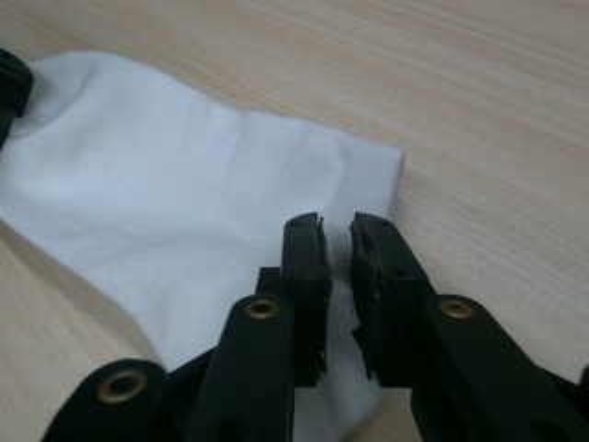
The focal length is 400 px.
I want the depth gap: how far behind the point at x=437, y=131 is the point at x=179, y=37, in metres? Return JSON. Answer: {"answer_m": 0.05}
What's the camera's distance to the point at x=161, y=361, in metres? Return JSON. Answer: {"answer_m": 0.10}
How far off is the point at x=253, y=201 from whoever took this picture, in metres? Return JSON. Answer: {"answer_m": 0.12}
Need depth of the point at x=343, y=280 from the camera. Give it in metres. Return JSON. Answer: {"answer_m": 0.10}
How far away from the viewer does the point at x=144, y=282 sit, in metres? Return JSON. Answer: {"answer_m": 0.11}
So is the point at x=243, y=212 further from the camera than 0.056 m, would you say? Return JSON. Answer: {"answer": true}
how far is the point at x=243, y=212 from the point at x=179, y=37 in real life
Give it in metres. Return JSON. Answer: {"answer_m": 0.11}
